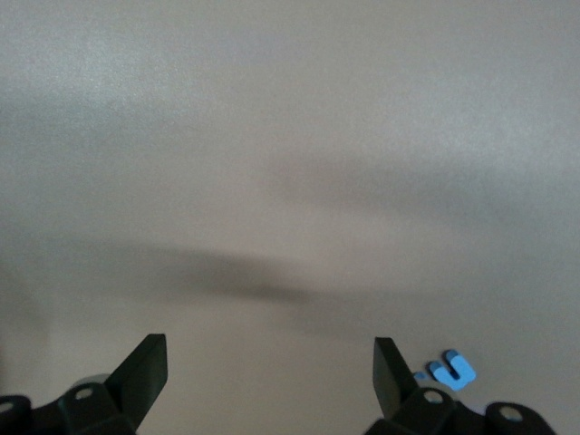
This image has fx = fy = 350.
For the log: distance between the spot at pixel (107, 270) and the spot at pixel (360, 207)?
a. 24.4 centimeters b. 11.0 centimeters c. 16.4 centimeters
c
In terms of distance from the camera, by what margin does the spot at pixel (107, 270) exceed the spot at pixel (133, 44)?
a. 2.0 centimeters b. 3.1 centimeters c. 4.9 centimeters d. 7.8 centimeters
b
Give the depth of the spot at pixel (506, 177) relative to the camera.
a. 21.3 centimeters b. 4.9 centimeters c. 13.0 centimeters d. 8.0 centimeters
a
Tell me how far it is between the spot at pixel (24, 323) and the spot at pixel (133, 44).
a. 19.1 centimeters b. 9.5 centimeters
a
Say how far the spot at pixel (212, 235) is from the spot at pixel (506, 177).
a. 18.3 centimeters b. 8.7 centimeters c. 4.1 centimeters d. 2.0 centimeters
a
What is the depth value of the spot at pixel (24, 323)?
a. 143.6 centimeters b. 42.3 centimeters c. 23.0 centimeters d. 77.9 centimeters
c
From where this photo was taken, how far away is the spot at pixel (212, 235)?
a. 42.2 centimeters b. 81.7 centimeters c. 21.8 centimeters d. 11.2 centimeters
c
